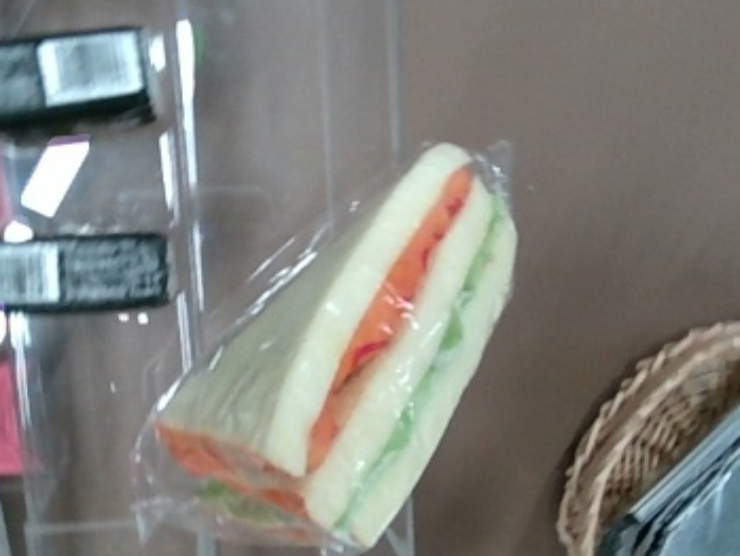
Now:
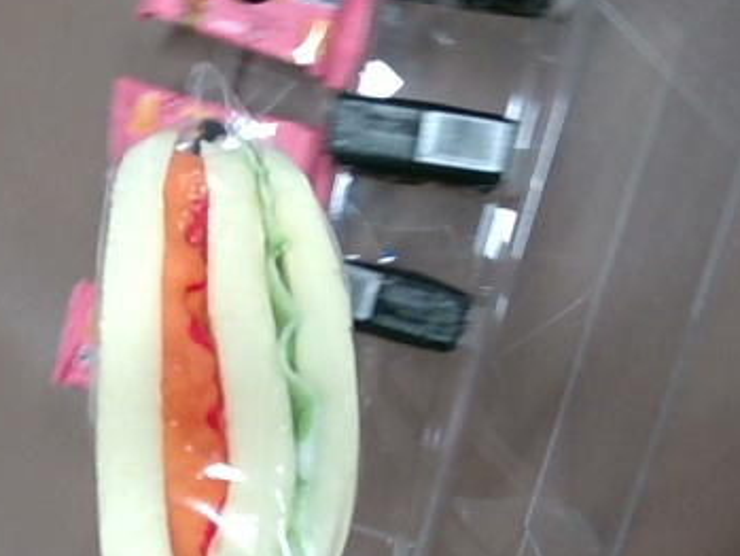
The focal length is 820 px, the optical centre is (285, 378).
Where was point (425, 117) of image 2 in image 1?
[38, 53]
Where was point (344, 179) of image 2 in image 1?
[17, 154]
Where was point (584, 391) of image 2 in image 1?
hidden
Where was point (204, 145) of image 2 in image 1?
moved
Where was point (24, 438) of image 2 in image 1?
out of view
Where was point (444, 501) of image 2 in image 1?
hidden
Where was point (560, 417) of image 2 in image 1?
hidden
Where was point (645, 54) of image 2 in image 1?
out of view
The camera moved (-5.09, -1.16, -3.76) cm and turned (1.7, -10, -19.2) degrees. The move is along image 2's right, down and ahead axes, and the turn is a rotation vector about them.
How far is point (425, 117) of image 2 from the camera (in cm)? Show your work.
Same point in image 1: (38, 53)
Lens distortion: small
Corrected for the turn = (38, 53) rotated by (-1.7, 10, 19.2) degrees = (298, 51)
Parallax in x = 298 - 425 = -127 px
Pixels from centre = 298 - 285 = 13 px
Depth = (focal length * move right - pixels from centre * move ahead) / parallax = (820 * (-5.09) - 13 * (-3.76)) / (-127) = (-4173.8 - (-48.88)) / (-127) = -4124.92 / (-127) = 32.5 cm
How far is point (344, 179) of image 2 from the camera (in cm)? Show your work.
Same point in image 1: (17, 154)
Lens distortion: small
Corrected for the turn = (17, 154) rotated by (-1.7, 10, 19.2) degrees = (247, 137)
Parallax in x = 247 - 344 = -97 px
Pixels from centre = 247 - 285 = -38 px
Depth = (focal length * move right - pixels from centre * move ahead) / parallax = (820 * (-5.09) - (-38) * (-3.76)) / (-97) = (-4173.8 - 142.88) / (-97) = -4316.68 / (-97) = 44.5 cm
